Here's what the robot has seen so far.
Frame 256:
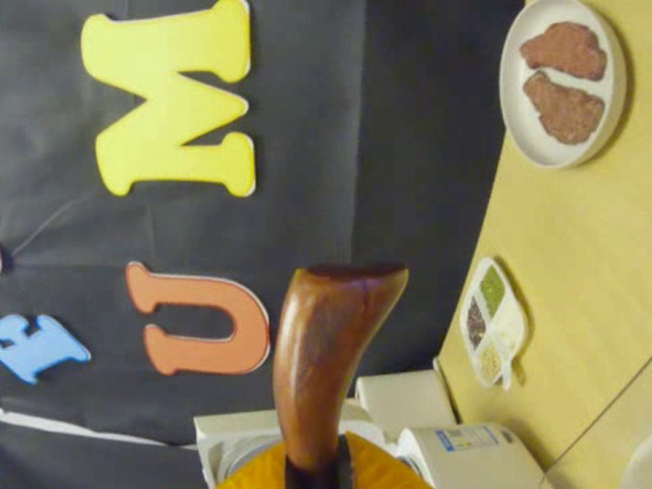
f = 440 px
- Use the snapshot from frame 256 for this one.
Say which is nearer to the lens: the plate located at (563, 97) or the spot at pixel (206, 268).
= plate located at (563, 97)
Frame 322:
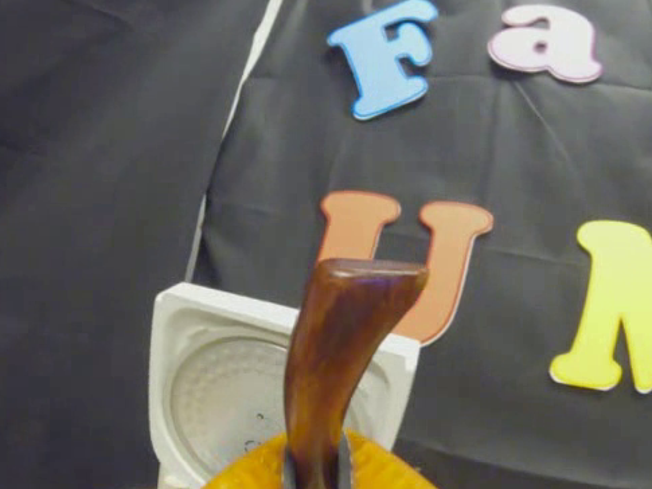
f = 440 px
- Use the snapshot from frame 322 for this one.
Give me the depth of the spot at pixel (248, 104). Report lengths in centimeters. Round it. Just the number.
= 95
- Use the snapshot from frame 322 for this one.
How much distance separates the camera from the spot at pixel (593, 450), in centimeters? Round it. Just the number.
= 49
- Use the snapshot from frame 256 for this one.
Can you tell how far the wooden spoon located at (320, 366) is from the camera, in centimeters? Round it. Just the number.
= 10
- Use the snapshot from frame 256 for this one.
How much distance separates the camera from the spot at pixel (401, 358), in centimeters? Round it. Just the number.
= 86
